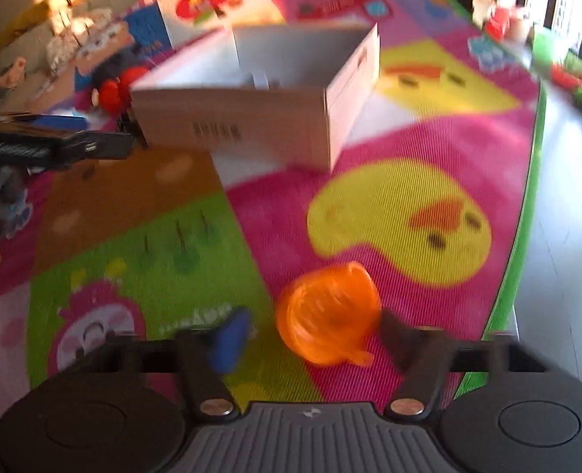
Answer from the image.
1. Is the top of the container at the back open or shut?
Open
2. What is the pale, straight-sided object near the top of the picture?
A box
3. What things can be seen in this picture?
An open box, a small orange object, a colorful patterned cloth, part of another dark gripper or robot arm, and some blurry items in the background.
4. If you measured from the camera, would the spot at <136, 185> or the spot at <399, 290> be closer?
the spot at <399, 290>
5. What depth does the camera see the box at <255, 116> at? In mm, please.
~228 millimeters
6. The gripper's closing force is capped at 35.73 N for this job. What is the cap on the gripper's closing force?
35.73 N
